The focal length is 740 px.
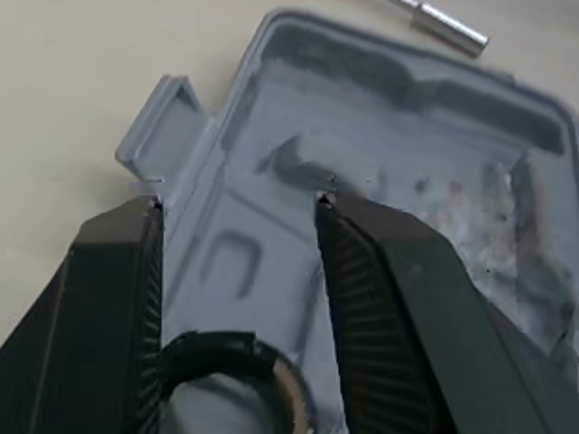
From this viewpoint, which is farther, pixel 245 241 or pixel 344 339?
pixel 245 241

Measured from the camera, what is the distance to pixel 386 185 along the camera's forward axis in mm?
260

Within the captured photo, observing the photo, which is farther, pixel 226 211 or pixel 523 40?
pixel 523 40

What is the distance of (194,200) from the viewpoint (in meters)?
0.220

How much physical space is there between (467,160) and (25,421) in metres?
0.238

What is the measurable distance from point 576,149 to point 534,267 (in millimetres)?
58

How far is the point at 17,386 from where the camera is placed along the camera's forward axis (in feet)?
0.209

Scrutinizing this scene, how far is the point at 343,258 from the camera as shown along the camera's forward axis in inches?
3.52

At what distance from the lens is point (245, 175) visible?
0.241 m

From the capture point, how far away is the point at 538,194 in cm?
26.1

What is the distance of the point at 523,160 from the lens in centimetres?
27.4

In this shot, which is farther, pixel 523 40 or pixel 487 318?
pixel 523 40

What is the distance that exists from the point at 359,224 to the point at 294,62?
20.8 cm

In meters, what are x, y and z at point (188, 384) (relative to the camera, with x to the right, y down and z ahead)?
(-0.025, 0.041, 0.184)

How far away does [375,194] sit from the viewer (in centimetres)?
25.5

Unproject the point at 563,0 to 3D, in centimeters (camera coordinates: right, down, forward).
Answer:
(14.8, -11.8, 41.5)

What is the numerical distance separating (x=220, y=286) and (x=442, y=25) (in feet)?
0.647

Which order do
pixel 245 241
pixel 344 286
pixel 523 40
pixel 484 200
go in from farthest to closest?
pixel 523 40
pixel 484 200
pixel 245 241
pixel 344 286

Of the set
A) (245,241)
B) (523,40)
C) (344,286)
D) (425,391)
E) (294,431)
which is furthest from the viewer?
(523,40)

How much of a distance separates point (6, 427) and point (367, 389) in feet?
0.122

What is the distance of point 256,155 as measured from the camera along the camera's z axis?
0.254 metres

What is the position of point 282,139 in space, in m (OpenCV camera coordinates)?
(-0.003, -0.027, 0.263)
